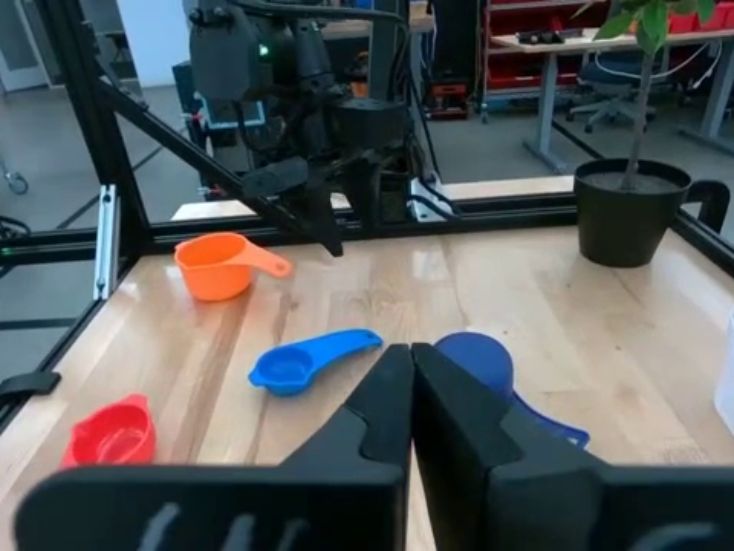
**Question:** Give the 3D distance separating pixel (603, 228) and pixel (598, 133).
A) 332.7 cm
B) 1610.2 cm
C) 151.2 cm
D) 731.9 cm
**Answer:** A) 332.7 cm

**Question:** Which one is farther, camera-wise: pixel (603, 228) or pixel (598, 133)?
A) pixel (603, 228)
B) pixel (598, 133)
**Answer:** B) pixel (598, 133)

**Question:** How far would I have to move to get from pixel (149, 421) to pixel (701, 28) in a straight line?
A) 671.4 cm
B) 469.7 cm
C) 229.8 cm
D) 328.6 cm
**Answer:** D) 328.6 cm

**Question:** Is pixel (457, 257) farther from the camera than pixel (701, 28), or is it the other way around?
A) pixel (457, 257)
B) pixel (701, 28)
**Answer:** B) pixel (701, 28)

